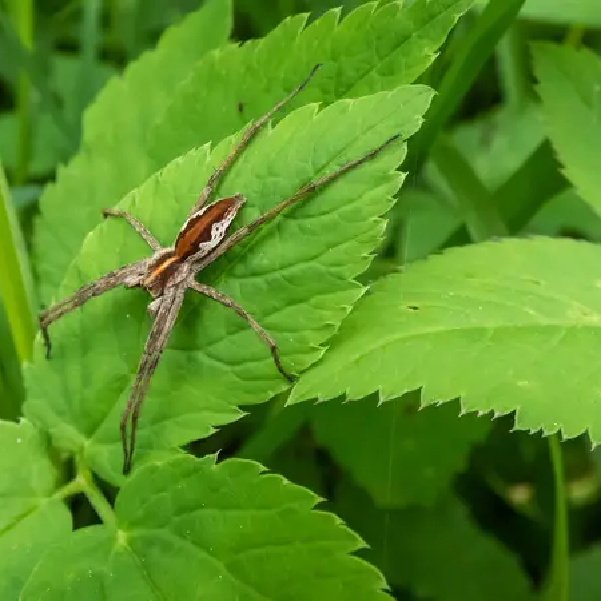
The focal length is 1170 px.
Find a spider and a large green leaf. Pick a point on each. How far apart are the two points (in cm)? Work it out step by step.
Spider: pixel (187, 265), depth ≈ 11.7 cm
Large green leaf: pixel (250, 274), depth ≈ 11.3 cm
Difference in the image plane ≈ 0.6 cm
Depth difference = 11.7 − 11.3 = 0.4 cm
Straight-line distance = √(difference in the image plane² + depth difference²) = √(0.6² + 0.4²) = 0.7 cm
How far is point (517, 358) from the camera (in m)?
0.11
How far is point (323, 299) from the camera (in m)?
0.11
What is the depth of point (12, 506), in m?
0.12
